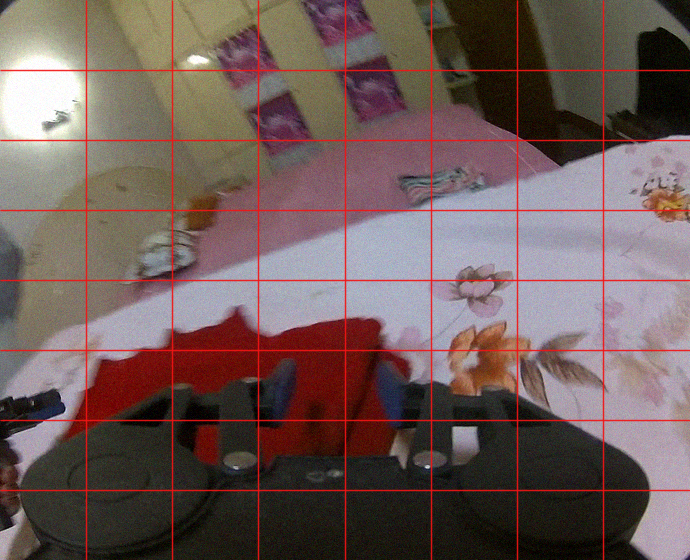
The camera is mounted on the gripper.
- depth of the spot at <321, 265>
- 33.1 centimeters.
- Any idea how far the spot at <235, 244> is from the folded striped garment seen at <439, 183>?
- 86.5 centimeters.
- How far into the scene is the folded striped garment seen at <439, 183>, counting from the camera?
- 84.8 centimeters.
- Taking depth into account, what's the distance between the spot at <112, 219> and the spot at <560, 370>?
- 198.0 centimeters.
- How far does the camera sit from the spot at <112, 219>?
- 145.0 centimeters.
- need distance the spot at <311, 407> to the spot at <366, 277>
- 13.3 centimeters.
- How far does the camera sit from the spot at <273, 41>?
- 174.3 centimeters.
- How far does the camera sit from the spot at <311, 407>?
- 19.7 centimeters.
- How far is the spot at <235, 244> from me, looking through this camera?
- 129.9 centimeters.
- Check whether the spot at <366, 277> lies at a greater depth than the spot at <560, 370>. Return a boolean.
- True
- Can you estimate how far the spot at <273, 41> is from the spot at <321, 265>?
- 234.5 centimeters.
